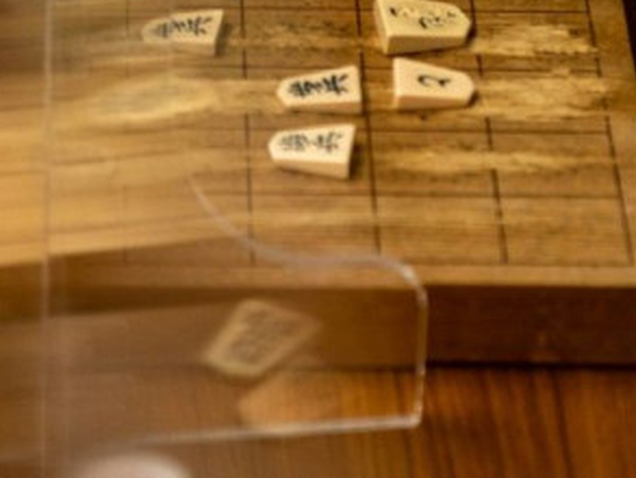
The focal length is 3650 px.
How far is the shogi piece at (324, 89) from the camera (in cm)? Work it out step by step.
Edge pixels: (276, 96), (361, 87)
True span: about 2.7 cm
Apparent span = sqrt((361 - 276)^2 + (96 - 87)^2) = 85 px
Distance = focal length * true span / apparent span = 3650 * 2.7 / 85 = 115.9 cm
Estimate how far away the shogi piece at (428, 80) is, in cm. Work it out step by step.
Edge pixels: (392, 82), (475, 85)
True span: about 2.6 cm
Apparent span = sqrt((475 - 392)^2 + (85 - 82)^2) = 83 px
Distance = focal length * true span / apparent span = 3650 * 2.6 / 83 = 114.3 cm
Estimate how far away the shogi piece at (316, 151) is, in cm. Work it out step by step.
Edge pixels: (268, 139), (354, 152)
True span: about 2.6 cm
Apparent span = sqrt((354 - 268)^2 + (152 - 139)^2) = 87 px
Distance = focal length * true span / apparent span = 3650 * 2.6 / 87 = 109.1 cm
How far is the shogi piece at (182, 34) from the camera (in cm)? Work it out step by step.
Edge pixels: (142, 27), (223, 33)
True span: about 2.5 cm
Apparent span = sqrt((223 - 142)^2 + (33 - 27)^2) = 81 px
Distance = focal length * true span / apparent span = 3650 * 2.5 / 81 = 112.7 cm
